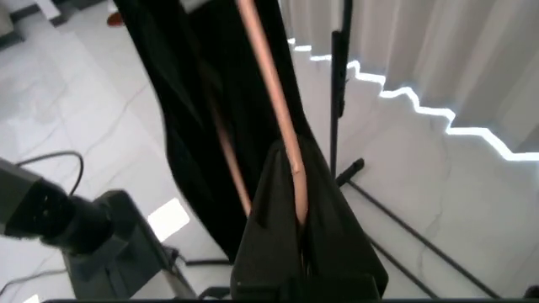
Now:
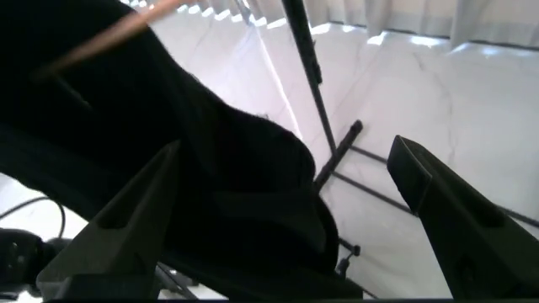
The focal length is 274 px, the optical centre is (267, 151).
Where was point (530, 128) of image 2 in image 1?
[514, 212]
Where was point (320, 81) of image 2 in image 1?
[341, 115]
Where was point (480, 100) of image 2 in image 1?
[476, 174]
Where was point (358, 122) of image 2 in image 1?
[361, 160]
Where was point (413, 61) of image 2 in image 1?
[426, 119]
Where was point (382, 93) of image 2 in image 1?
[390, 140]
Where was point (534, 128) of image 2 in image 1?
[517, 213]
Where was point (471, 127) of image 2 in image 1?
[462, 196]
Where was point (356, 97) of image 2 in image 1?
[365, 137]
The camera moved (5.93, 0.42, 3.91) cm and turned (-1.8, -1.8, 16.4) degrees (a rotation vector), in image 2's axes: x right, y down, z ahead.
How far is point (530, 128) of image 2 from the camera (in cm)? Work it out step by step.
Match in image 1: (514, 212)
Lens distortion: small
Without the rotation = (514, 212) rotated by (1.8, 1.8, -16.4) degrees = (536, 130)
Shift in x = 536 - 530 = 6 px, too small to triangulate
Depth by eye ~ 96.5 cm
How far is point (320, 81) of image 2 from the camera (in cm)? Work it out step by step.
Match in image 1: (341, 115)
Lens distortion: small
Without the rotation = (341, 115) rotated by (1.8, 1.8, -16.4) degrees = (336, 85)
Shift in x = 336 - 320 = 16 px
Pixels from centre = 336 - 267 = 69 px
Depth = (focal length * move right - pixels from centre * move ahead) / shift = (274 * 5.93 - 69 * 3.91) / 16 = (1624.82 - 269.79) / 16 = 1355.03 / 16 = 84.7 cm
